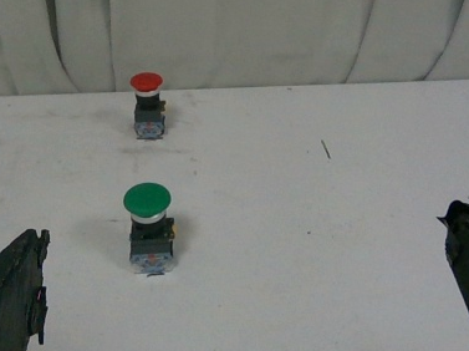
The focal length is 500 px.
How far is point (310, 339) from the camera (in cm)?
37.2
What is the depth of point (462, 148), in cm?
58.1
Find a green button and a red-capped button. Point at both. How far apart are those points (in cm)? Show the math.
Green button: at (148, 201), depth ≈ 40.4 cm
Red-capped button: at (144, 82), depth ≈ 58.3 cm
Difference across the image ≈ 11.1 cm
Depth difference = 58.3 - 40.4 = 17.9 cm
Total distance = sqrt(difference across the image^2 + depth difference^2) = sqrt(11.1^2 + 17.9^2) = 21.1 cm
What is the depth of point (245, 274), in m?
0.43
